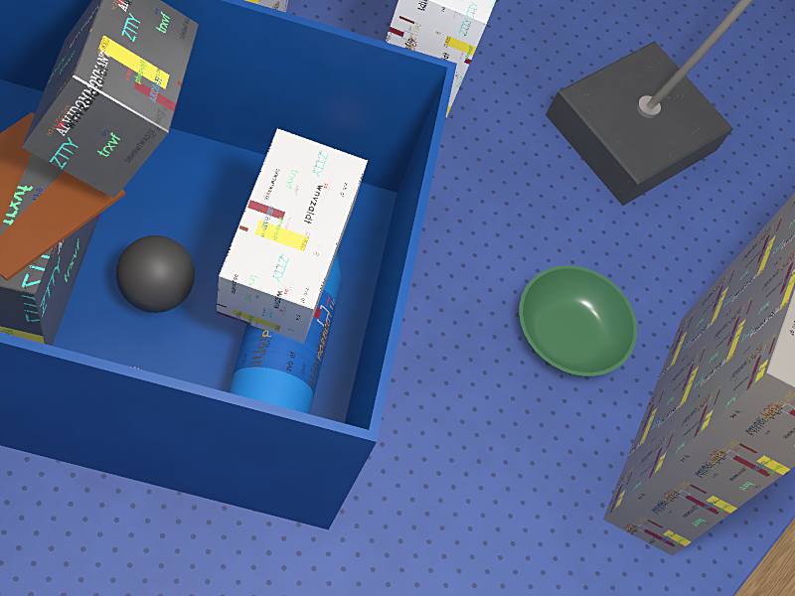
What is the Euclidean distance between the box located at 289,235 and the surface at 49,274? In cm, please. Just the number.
16.6
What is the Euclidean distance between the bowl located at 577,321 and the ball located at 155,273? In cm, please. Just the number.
34.2
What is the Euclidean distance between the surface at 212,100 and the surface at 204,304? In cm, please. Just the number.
16.0
